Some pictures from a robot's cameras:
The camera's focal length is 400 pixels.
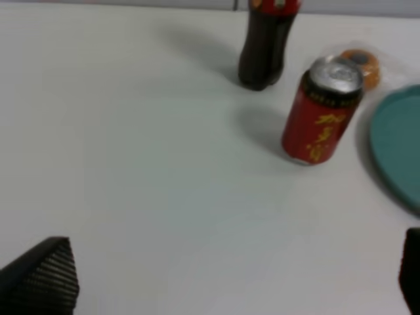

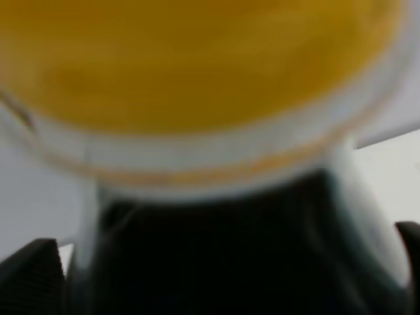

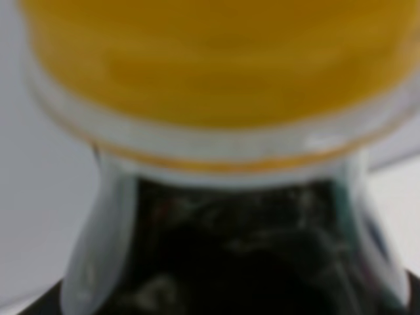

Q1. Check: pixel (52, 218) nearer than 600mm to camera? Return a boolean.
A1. True

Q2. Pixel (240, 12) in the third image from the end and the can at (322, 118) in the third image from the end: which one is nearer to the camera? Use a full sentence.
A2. Of pixel (240, 12) in the third image from the end and the can at (322, 118) in the third image from the end, the one in front from the camera's view is the can at (322, 118) in the third image from the end.

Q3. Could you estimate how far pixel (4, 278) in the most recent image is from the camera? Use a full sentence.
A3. Pixel (4, 278) in the most recent image appears at a camera distance of 251mm.

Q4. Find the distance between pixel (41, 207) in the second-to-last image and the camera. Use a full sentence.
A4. The distance from the camera to pixel (41, 207) in the second-to-last image is 258mm.

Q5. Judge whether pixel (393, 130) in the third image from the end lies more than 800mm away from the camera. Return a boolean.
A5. False

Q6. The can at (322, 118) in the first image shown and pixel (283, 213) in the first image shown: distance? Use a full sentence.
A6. As the crow flies, the can at (322, 118) in the first image shown to pixel (283, 213) in the first image shown is 107mm.

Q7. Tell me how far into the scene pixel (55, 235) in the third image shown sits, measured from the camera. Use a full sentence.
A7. Looking through the camera, pixel (55, 235) in the third image shown is about 254mm away.

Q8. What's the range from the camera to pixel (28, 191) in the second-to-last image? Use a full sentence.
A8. The depth of pixel (28, 191) in the second-to-last image is 252mm.

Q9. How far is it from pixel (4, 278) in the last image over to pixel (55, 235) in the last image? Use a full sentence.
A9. A straight line from pixel (4, 278) in the last image to pixel (55, 235) in the last image would be 41mm long.

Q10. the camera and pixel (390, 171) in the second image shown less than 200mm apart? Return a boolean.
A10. False

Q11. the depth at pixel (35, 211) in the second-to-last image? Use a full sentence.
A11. Relative to the camera, pixel (35, 211) in the second-to-last image sits at a depth of 258mm.

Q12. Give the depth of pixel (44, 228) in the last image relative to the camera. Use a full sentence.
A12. Measured from the camera, pixel (44, 228) in the last image is 253mm away.

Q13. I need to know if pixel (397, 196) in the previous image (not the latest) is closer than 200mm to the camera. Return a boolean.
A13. False

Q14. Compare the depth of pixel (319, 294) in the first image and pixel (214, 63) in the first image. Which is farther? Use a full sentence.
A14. For pixel (319, 294) in the first image versus pixel (214, 63) in the first image, the deeper object is pixel (214, 63) in the first image.

